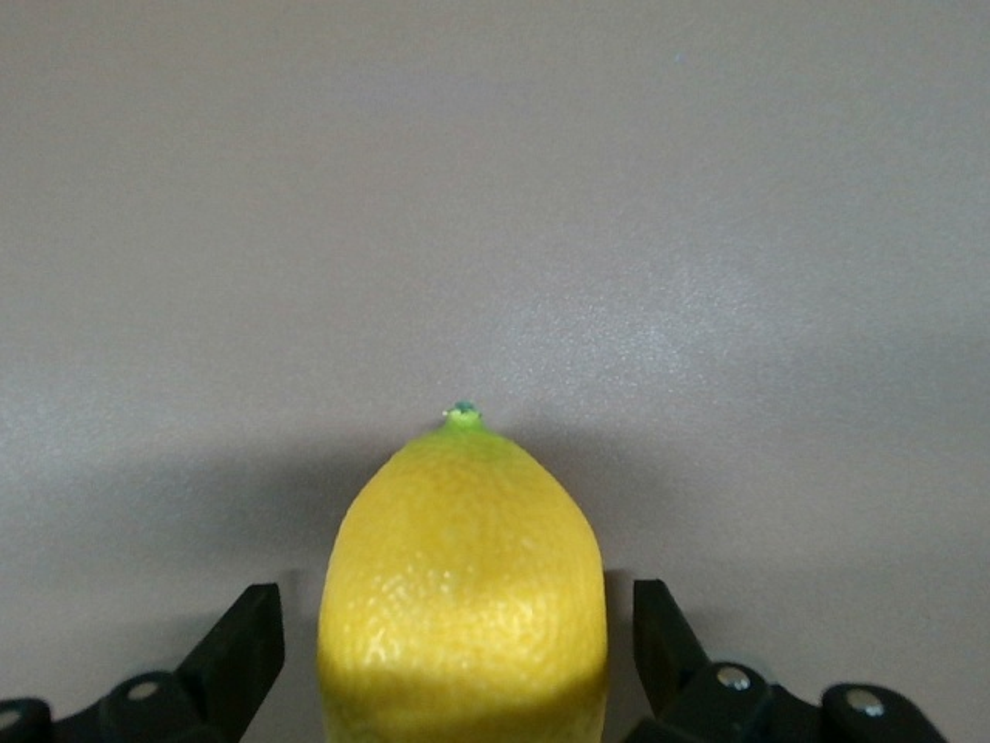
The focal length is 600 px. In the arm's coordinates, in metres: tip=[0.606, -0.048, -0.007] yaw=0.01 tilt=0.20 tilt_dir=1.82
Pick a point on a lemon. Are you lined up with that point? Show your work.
Lemon: at (461, 612)
Spot straight below the gripper: (459, 592)
Offset right in the image ≈ 0.007 m
Offset up in the image ≈ 0.014 m, after correcting for the viewing angle (in raw pixels, the point is below the landing spot)
Image right, in the arm's axes = (cos(yaw), sin(yaw)) = (cos(0.01), sin(0.01)) = (1.000, 0.010)
Image up, in the arm's axes = (-sin(yaw), cos(yaw)) = (-0.010, 1.000)
Move = offset right * image right + offset up * image up = 0.007 * (1.000, 0.010) + 0.014 * (-0.010, 1.000) = (0.007, 0.014) m
Target = tip + move = (0.606, -0.048) + (0.007, 0.014) = (0.613, -0.034) m
Length of the move = sqrt(0.007^2 + 0.014^2) = 0.016 m
Lined up (within 0.02 m)? 0.016 < 0.02, so yes
